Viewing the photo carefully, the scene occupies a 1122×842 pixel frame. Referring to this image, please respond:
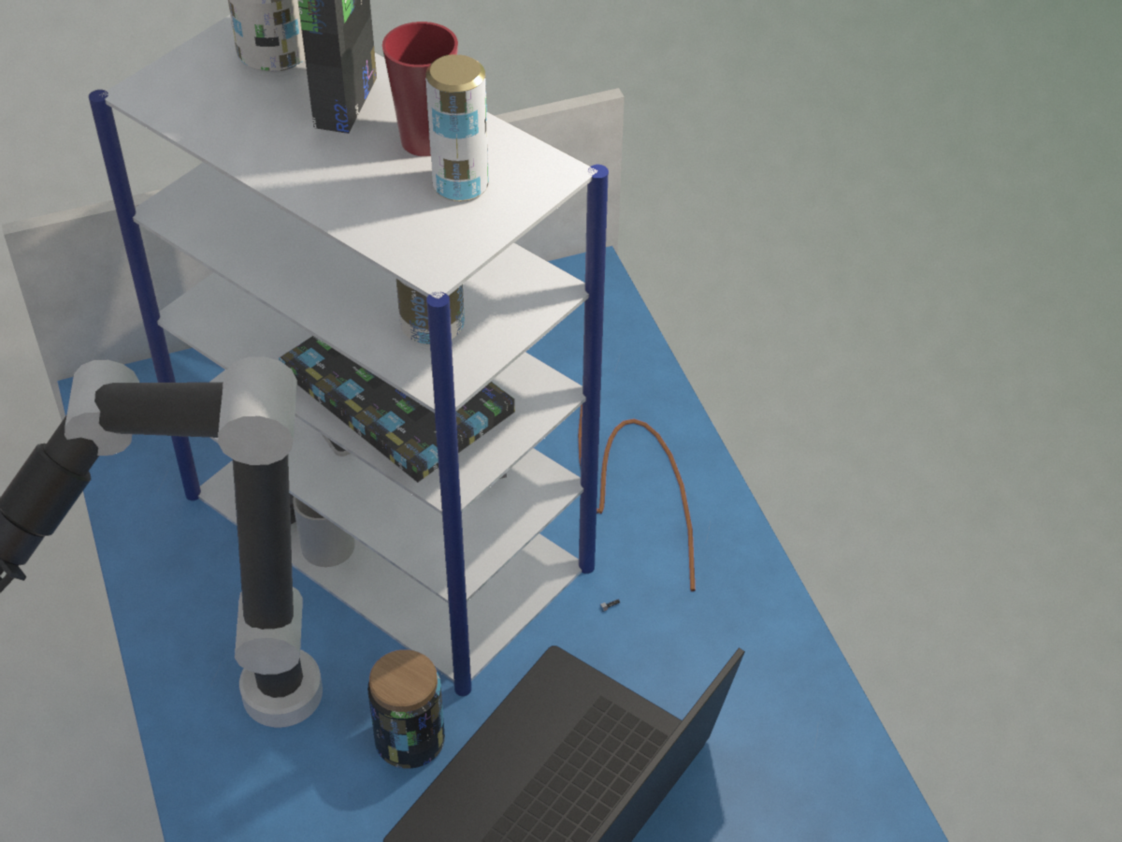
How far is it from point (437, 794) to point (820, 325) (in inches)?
72.47

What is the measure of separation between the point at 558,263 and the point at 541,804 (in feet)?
2.876

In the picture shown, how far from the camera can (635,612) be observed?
2.076m

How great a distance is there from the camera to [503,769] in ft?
6.294

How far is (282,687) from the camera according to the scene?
1938mm

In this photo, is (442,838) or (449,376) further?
(442,838)

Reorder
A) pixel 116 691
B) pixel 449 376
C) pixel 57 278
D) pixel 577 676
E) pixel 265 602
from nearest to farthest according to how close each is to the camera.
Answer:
pixel 449 376
pixel 265 602
pixel 577 676
pixel 57 278
pixel 116 691

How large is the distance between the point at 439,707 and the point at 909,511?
151.8 cm

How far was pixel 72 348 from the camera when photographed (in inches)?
90.52

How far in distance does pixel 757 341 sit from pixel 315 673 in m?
1.703

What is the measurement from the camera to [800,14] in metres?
4.220

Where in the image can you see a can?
(457, 127)

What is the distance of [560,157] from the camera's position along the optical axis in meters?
1.668

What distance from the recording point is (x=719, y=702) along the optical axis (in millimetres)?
1848

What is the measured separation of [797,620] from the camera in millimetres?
2070

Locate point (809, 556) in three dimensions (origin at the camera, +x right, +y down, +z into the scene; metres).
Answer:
(0.446, 0.243, 3.113)

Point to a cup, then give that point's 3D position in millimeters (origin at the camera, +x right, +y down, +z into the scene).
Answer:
[410, 77], at (-138, -315, 1587)

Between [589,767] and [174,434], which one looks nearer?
[174,434]

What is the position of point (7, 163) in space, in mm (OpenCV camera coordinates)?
(-1222, -569, 3827)
